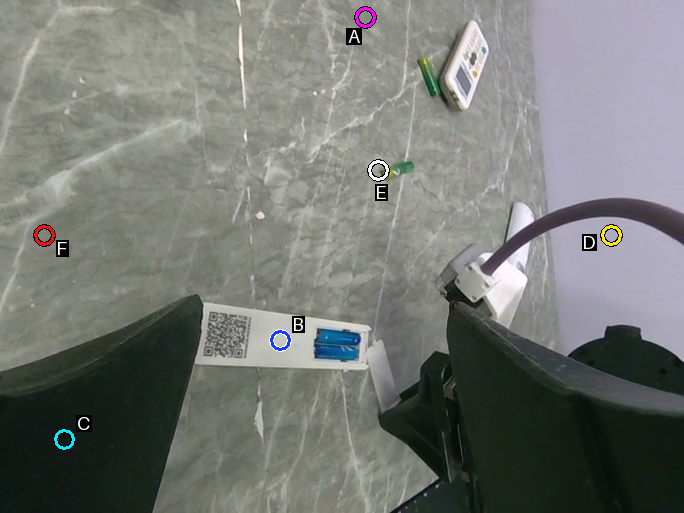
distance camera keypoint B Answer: 27.3 cm
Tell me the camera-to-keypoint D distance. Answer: 68.5 cm
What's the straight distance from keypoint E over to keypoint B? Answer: 19.7 cm
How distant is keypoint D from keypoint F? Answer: 76.2 cm
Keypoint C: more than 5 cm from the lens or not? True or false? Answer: true
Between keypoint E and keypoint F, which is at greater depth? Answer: keypoint E
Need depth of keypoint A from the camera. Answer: 40.2 cm
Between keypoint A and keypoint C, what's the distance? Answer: 42.7 cm
